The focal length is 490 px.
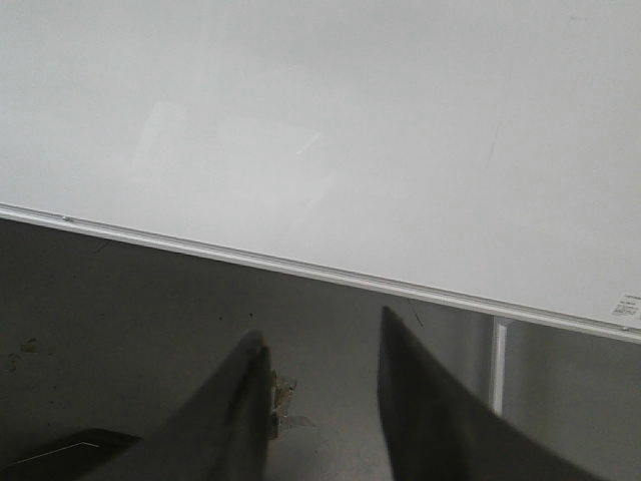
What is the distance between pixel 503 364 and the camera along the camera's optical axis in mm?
1008

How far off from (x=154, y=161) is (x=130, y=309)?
0.811 m

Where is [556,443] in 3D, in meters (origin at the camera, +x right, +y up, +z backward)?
(0.511, -0.459, -1.066)

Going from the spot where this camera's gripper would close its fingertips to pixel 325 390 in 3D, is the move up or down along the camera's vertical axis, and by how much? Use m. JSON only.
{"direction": "down", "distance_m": 0.322}

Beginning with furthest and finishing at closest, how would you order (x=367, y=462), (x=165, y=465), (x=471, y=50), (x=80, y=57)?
(x=367, y=462)
(x=80, y=57)
(x=471, y=50)
(x=165, y=465)

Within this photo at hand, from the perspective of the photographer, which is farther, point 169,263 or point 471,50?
point 169,263

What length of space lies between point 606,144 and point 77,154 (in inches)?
15.89

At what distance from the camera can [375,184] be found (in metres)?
0.387

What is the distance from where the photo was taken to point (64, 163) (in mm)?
424

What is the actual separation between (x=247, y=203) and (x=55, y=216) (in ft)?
0.627

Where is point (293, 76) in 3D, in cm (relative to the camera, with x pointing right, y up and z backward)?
(-1.6, 10.5, -34.1)

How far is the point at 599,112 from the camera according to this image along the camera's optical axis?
1.063 feet

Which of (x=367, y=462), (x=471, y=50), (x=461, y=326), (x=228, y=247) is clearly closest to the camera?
(x=471, y=50)

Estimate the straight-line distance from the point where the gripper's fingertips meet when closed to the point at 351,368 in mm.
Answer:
1029

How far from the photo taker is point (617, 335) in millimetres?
445

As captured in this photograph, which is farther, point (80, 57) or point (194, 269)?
point (194, 269)

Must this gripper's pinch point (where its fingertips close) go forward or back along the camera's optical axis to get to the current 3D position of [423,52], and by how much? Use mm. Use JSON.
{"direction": "forward", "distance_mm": 200}

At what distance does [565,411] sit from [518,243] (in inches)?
34.53

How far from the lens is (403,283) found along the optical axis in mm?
450

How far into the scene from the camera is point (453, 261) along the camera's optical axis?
1.389 feet

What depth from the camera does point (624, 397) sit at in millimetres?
1103

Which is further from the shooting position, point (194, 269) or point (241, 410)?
point (194, 269)

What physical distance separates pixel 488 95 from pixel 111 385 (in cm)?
101.6

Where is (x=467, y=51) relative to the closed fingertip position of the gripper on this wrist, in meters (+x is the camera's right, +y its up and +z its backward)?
(0.091, 0.143, -0.196)

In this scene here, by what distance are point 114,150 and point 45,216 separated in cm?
11.9

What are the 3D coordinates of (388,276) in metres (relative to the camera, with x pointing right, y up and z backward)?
(0.064, -0.043, -0.448)

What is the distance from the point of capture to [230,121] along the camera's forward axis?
14.65 inches
